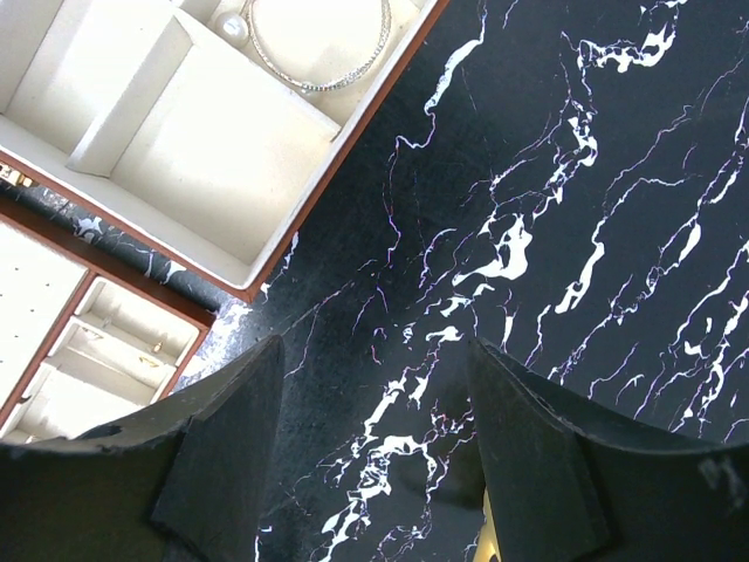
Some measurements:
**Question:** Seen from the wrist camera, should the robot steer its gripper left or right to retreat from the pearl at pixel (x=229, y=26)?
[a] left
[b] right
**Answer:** [b] right

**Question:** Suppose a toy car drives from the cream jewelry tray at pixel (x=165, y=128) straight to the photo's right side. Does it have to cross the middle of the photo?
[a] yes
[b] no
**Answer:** [a] yes

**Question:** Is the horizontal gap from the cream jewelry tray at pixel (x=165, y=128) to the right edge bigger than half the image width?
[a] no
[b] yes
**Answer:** [b] yes

